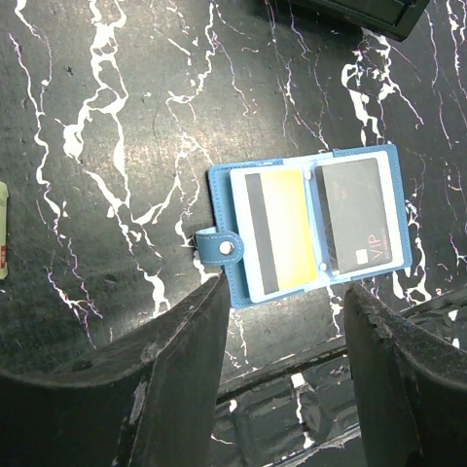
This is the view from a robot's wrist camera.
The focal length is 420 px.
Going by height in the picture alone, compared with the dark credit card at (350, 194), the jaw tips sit lower.
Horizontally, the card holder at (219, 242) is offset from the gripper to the left.
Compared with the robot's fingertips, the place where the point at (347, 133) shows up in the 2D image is higher.
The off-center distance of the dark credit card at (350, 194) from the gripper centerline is 5 centimeters to the right.
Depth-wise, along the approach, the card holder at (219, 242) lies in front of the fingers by 9 centimeters.
